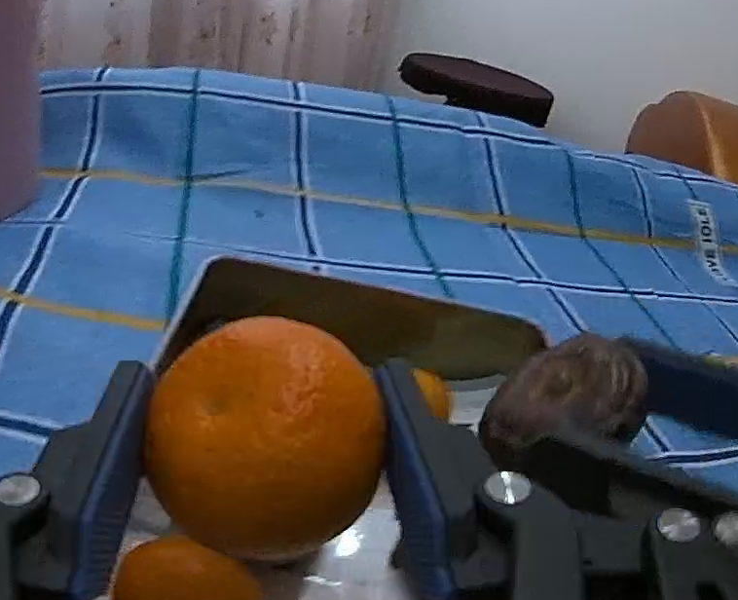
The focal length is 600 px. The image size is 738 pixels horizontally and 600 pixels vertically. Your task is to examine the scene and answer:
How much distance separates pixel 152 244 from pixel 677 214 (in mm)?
451

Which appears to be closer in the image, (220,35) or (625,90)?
(220,35)

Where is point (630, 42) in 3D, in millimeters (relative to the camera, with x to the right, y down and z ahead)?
(1174, -1047, 2225)

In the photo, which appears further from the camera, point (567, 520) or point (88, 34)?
point (88, 34)

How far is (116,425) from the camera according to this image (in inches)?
3.62

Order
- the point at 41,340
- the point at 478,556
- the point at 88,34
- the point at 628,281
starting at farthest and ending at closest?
the point at 88,34 > the point at 628,281 > the point at 41,340 > the point at 478,556

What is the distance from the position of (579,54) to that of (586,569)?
265.6 centimetres

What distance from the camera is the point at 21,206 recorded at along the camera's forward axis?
1.050 ft

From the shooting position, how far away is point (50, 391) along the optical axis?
0.682 ft

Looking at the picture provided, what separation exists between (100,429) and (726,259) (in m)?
0.58

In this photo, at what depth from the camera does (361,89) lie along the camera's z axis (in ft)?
7.75

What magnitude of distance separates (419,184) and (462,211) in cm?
3.9

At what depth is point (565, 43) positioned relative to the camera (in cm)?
232.6

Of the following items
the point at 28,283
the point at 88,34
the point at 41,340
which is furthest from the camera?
the point at 88,34

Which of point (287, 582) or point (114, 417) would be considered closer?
point (114, 417)

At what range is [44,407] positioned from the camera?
200 mm

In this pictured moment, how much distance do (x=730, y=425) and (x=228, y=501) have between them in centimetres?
12.4

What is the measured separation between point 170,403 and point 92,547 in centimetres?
3.4

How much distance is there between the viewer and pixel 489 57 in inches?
96.74

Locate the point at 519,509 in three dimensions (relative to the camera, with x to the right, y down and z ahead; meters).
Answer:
(0.022, 0.030, 0.080)

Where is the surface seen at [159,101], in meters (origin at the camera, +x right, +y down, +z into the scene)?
(-0.153, -0.146, 0.402)

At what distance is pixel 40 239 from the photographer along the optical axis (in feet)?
0.96

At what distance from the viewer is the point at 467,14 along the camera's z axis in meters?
2.40
